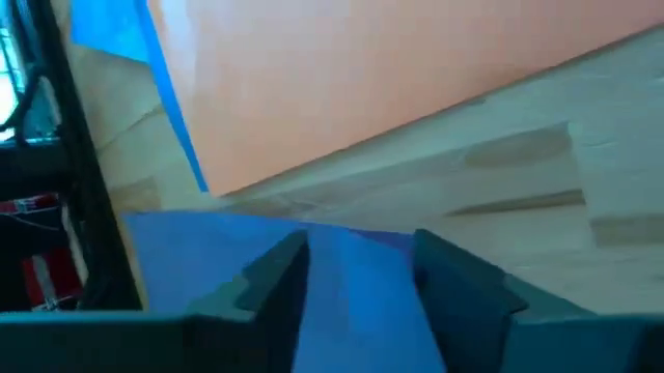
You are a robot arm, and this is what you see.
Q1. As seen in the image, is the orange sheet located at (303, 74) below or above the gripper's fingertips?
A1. Above.

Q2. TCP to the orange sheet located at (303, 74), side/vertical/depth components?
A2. Left by 2.5 cm; up by 5.0 cm; forward by 7.9 cm.

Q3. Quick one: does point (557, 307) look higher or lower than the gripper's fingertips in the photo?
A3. Lower.

